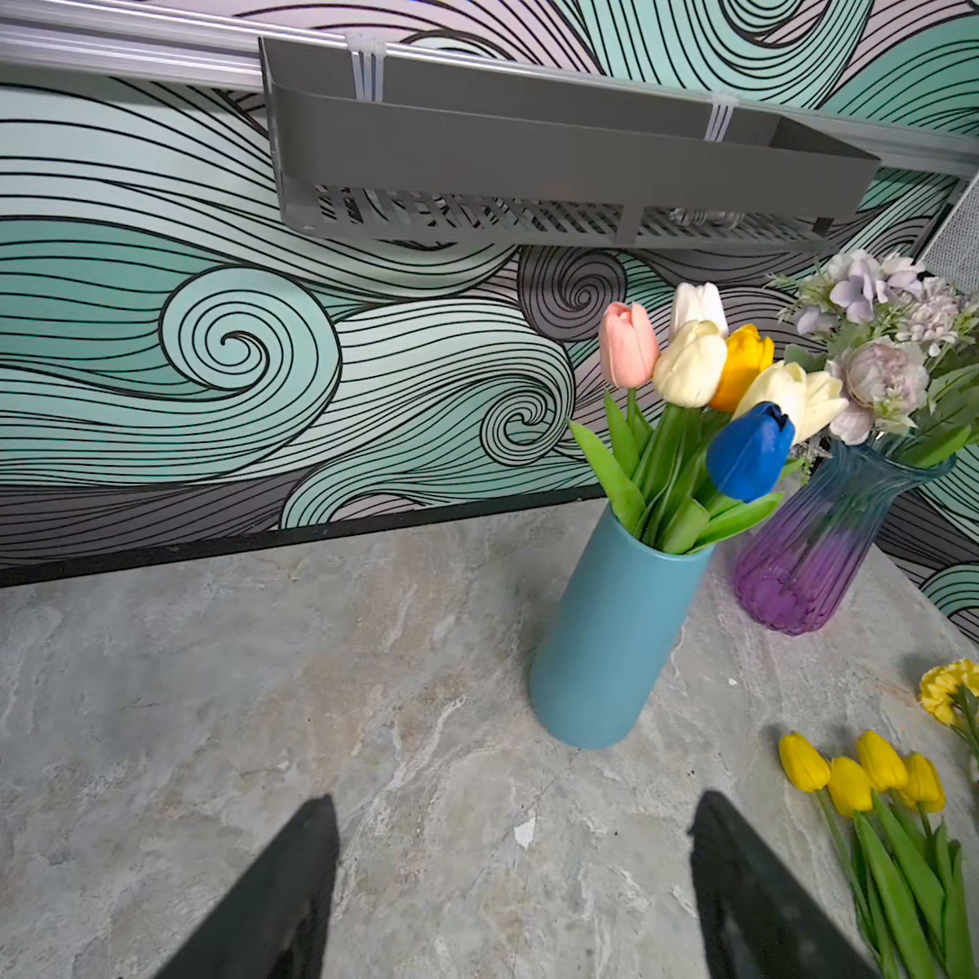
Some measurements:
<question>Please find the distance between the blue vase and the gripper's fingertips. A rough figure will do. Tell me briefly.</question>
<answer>Estimated at 258 millimeters.</answer>
